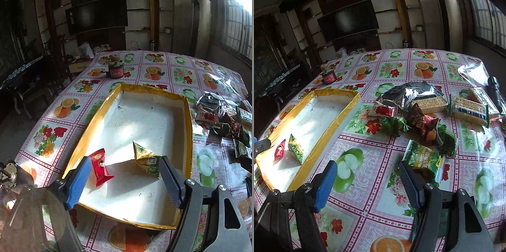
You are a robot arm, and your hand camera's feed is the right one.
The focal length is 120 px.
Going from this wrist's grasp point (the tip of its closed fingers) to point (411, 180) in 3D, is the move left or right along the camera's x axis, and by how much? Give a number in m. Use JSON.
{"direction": "right", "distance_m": 0.036}

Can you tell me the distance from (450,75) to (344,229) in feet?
1.516

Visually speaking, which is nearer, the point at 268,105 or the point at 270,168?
the point at 270,168

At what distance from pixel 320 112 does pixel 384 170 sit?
250 mm

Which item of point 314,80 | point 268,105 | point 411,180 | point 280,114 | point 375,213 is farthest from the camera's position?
point 268,105

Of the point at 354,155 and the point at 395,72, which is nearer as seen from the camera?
the point at 354,155

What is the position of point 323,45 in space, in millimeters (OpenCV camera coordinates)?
(-1260, -1928, 2117)

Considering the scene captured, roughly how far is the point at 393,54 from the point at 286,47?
3.591m

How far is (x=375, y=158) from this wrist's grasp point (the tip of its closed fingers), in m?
0.070

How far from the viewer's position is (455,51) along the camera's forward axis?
1.337m

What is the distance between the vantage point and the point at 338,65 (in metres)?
0.564

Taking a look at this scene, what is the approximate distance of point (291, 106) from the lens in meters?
0.395

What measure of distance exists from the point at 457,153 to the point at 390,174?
12.4 cm

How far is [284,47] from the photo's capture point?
1925 mm

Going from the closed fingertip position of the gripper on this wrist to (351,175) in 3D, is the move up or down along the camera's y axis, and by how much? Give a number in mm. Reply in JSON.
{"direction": "down", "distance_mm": 39}

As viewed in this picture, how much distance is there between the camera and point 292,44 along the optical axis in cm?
198.3

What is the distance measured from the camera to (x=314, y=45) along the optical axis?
123.6 centimetres

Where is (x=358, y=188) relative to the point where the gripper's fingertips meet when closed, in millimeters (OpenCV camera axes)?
(-20, 54, 35)

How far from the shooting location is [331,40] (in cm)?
192.6

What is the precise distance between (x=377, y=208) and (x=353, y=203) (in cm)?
3.7

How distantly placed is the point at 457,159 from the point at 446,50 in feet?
6.665

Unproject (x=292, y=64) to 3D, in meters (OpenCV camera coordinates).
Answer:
(-2.338, -1.740, 2.287)

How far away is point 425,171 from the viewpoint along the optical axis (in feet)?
0.509

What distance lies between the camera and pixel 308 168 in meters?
0.172

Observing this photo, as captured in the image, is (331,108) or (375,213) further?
(331,108)

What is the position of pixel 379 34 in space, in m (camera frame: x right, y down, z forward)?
(0.047, -1.787, 1.817)

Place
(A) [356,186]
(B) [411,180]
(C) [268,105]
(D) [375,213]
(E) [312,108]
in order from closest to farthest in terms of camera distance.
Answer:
(B) [411,180] < (D) [375,213] < (A) [356,186] < (E) [312,108] < (C) [268,105]
